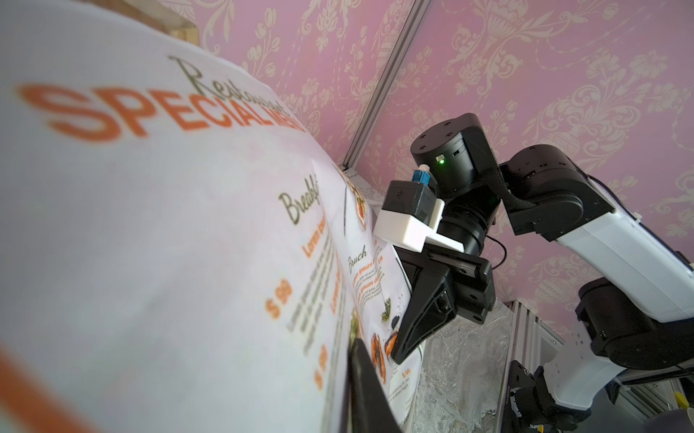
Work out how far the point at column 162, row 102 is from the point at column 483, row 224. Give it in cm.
28.3 cm.

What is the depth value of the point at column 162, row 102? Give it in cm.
5.3 cm.

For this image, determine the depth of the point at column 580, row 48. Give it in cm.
51.4 cm.

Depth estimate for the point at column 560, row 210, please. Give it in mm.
220 mm.

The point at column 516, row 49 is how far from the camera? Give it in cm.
57.3 cm.

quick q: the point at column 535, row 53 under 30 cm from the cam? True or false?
False.

